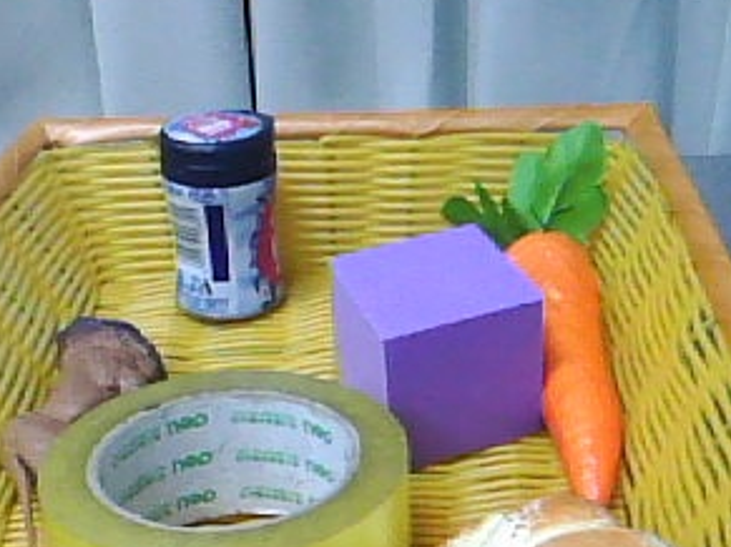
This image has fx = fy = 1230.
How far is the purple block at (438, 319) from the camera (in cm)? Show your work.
Real size ≈ 8.2 cm
Opposite edges: (421, 237), (468, 453)
Size in the image = √((468 − 421)² + (453 − 237)²) = 221 px
Distance from the camera = focal length × real size / size in the image = 1230 × 8.2 / 221 = 45.6 cm
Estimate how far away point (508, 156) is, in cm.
55.4
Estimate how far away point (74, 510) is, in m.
0.352
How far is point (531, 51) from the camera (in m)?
0.692
